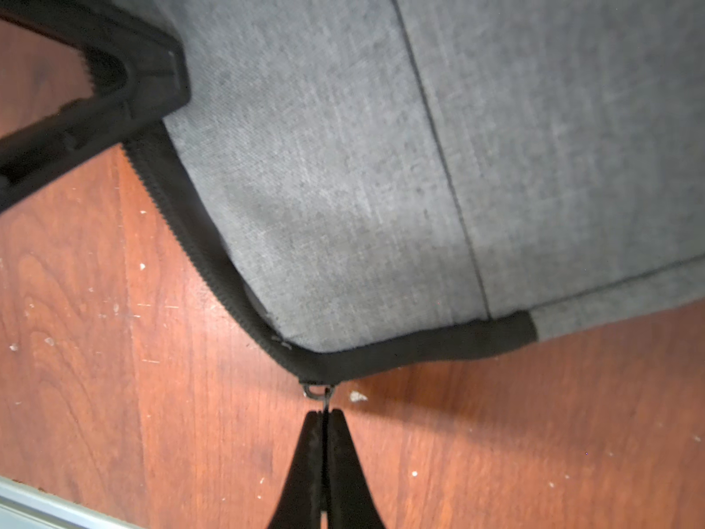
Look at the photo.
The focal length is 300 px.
Seen from the camera, the slider near 313,380 lies at a depth of 0.10 metres.
Of the spot at pixel 491,285 and the spot at pixel 89,433, nearest the camera position is the spot at pixel 491,285.
The estimated distance from the slider near 313,380 to the spot at pixel 519,498 is 0.09 metres.
Of the pair the spot at pixel 216,352 and the spot at pixel 164,33, the one farther out is the spot at pixel 216,352.
The range offset of the spot at pixel 519,498 beyond the spot at pixel 279,65 is 0.04 metres.
From where the picture was taken, the spot at pixel 426,494 is about 0.12 metres away.
